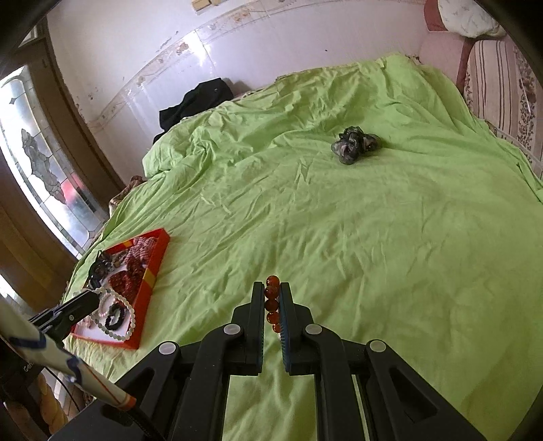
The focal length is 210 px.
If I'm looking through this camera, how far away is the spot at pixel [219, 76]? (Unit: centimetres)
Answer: 67.1 centimetres
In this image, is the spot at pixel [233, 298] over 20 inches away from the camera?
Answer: no
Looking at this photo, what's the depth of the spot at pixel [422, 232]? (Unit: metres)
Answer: 0.214 metres
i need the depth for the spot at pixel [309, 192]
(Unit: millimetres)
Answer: 359 millimetres
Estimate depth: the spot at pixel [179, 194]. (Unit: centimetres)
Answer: 56.8 centimetres
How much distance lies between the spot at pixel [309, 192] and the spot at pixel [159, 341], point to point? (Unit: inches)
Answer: 13.5 inches
